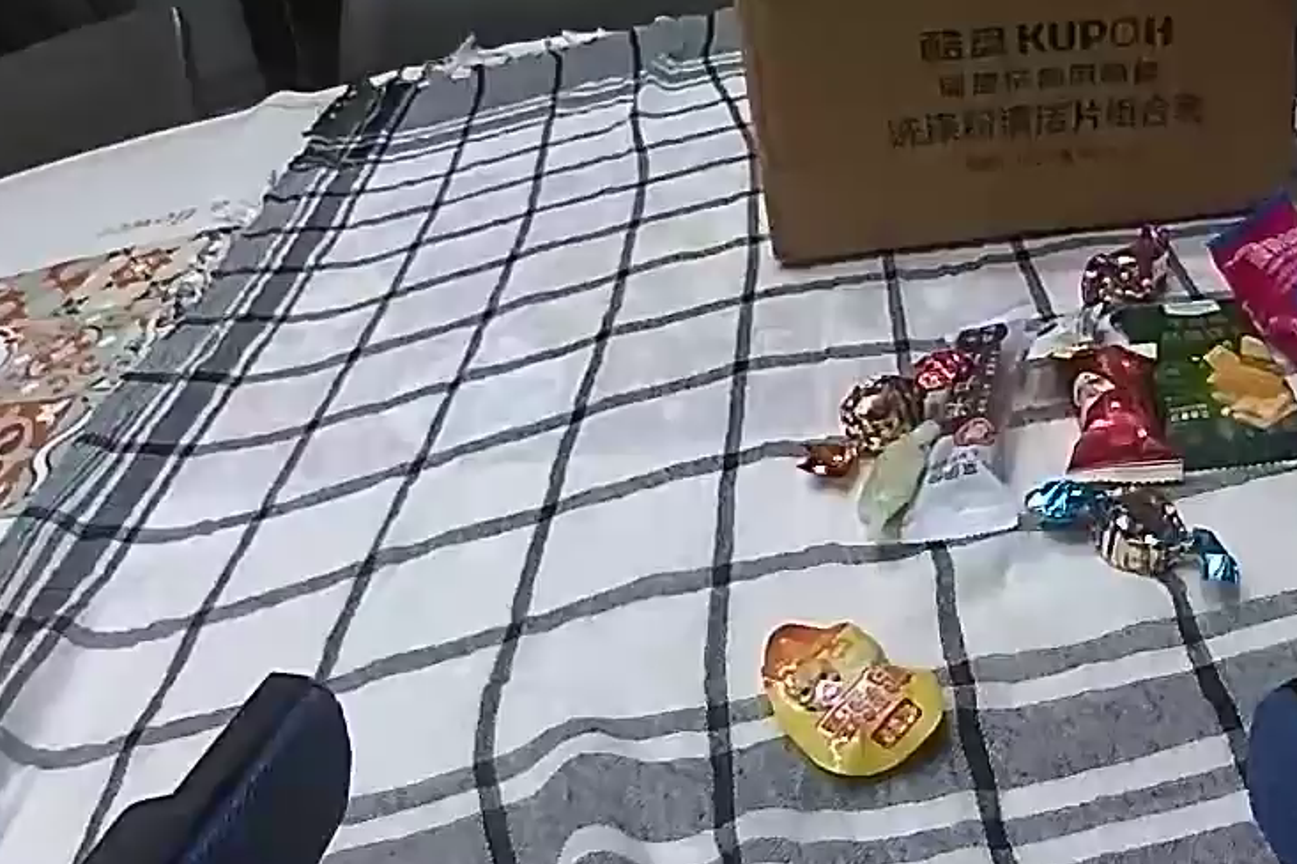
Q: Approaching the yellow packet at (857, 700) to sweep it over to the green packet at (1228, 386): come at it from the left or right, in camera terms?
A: left
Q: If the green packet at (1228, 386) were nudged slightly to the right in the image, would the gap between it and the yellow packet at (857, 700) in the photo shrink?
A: no
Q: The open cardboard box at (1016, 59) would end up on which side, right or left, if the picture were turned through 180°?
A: left
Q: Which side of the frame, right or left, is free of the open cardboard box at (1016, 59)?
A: left
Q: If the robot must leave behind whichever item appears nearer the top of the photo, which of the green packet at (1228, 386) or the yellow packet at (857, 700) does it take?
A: the yellow packet
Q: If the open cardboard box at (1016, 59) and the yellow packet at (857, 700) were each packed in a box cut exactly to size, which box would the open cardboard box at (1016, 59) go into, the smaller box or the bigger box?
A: the bigger box
